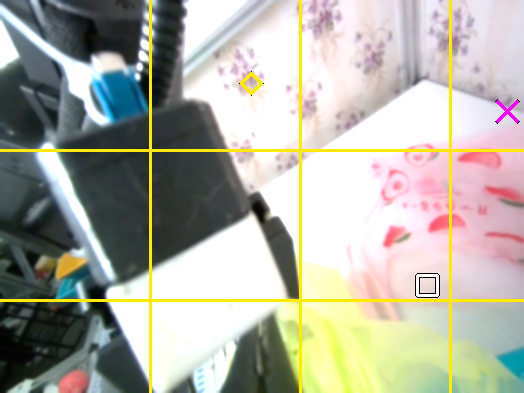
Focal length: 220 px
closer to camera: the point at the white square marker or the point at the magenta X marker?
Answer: the point at the white square marker
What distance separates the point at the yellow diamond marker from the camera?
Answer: 58.4 centimeters
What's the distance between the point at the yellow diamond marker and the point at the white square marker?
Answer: 55.9 centimeters
